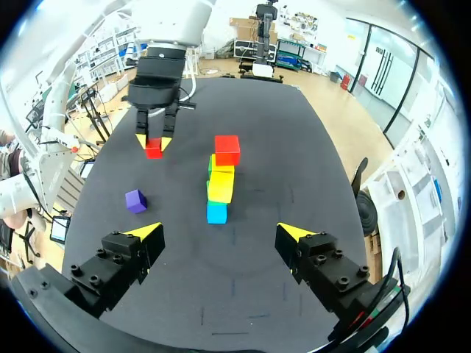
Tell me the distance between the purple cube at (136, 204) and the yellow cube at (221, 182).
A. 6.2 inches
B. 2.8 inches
A
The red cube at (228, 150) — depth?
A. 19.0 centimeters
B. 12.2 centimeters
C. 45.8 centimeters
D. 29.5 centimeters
A
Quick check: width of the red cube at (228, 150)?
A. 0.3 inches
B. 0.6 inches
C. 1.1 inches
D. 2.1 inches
C
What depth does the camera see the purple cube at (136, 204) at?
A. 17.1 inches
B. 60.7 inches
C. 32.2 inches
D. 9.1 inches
D
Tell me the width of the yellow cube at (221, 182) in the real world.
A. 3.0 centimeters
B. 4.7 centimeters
A
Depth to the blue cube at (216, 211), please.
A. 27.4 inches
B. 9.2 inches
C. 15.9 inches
B
